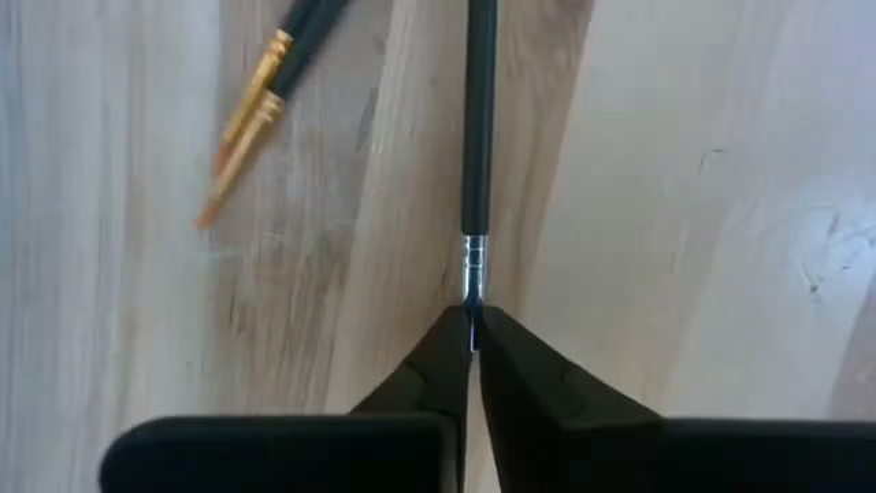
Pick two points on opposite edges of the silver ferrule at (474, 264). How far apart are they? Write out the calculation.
Actual size ≈ 1.6 cm
Edge pixels: (474, 236), (474, 304)
Apparent size = 304 − 236 = 68 px
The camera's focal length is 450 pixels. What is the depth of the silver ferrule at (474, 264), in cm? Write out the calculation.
Depth = focal length × actual size / apparent size = 450 × 1.6 / 68 = 10.6 cm
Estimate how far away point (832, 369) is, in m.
0.115
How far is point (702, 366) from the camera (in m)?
0.112
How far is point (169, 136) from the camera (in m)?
0.093
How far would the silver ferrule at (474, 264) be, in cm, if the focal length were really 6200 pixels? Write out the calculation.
Depth = focal length × actual size / apparent size = 6200 × 1.6 / 68 = 145.9 cm
